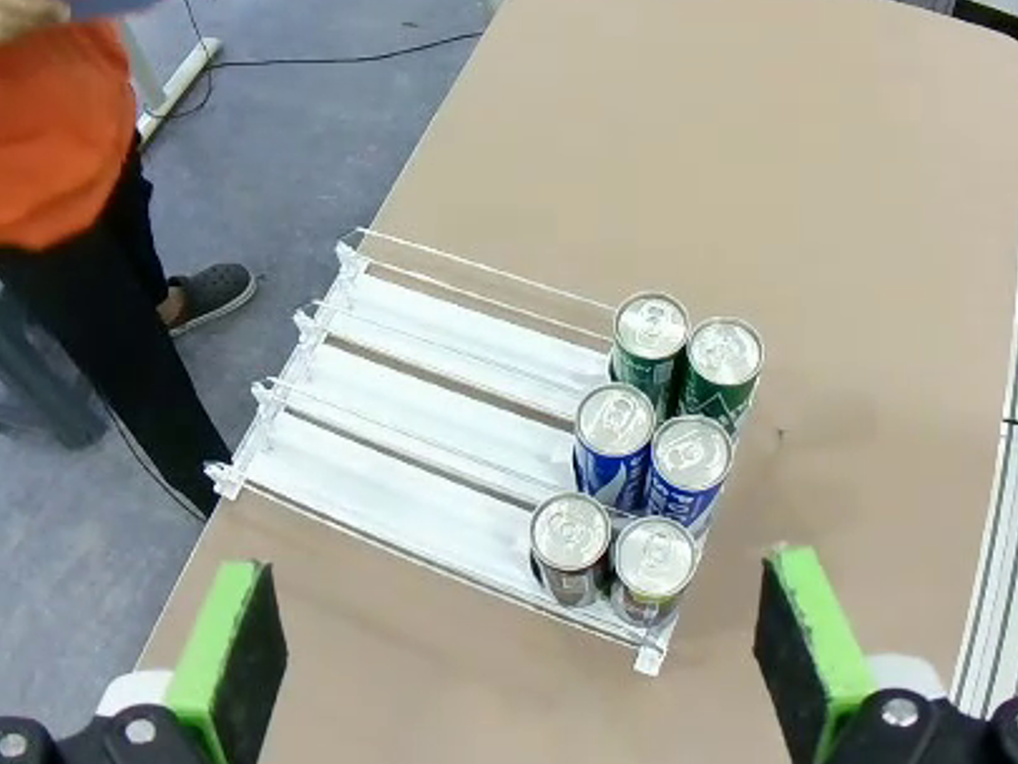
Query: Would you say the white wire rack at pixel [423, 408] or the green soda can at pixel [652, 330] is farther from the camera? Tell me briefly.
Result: The white wire rack is more distant.
